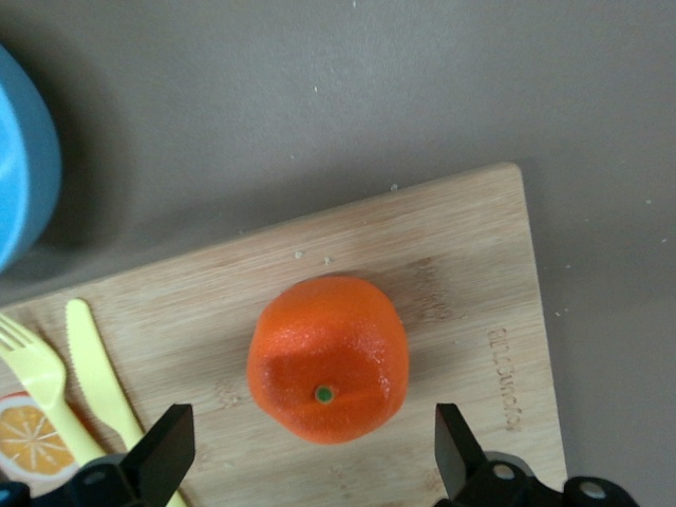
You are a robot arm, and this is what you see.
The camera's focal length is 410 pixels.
(1) Estimate the orange @ (327, 369)'s real width, not how big it looks in the image.
Solution: roughly 7.0 centimetres
(2) I'd like the distance from the camera to the blue bowl.
Solution: roughly 15.5 centimetres
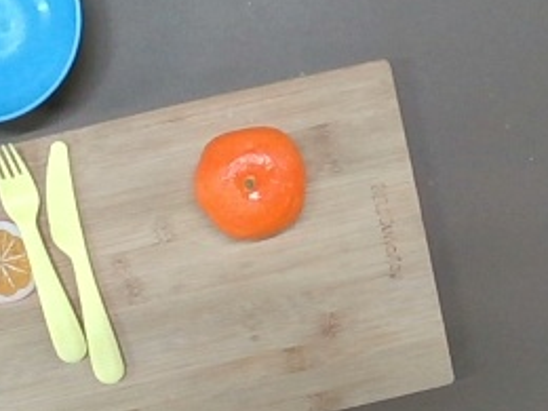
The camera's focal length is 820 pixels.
(3) I'd like the distance from the camera to the cutting board @ (306, 323).
Solution: roughly 58.2 centimetres
